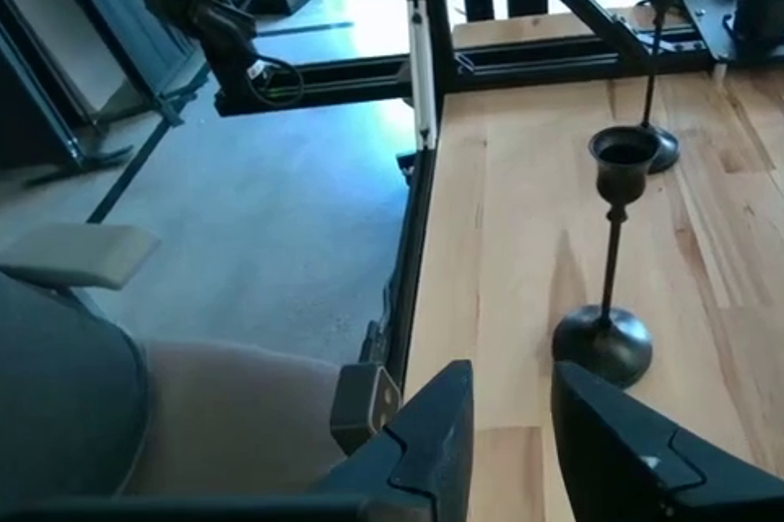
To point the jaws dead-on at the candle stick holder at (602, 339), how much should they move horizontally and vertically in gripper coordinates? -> 3.1 inches to the right; 3.9 inches down.
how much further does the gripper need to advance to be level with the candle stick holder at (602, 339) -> About 8.8 inches.
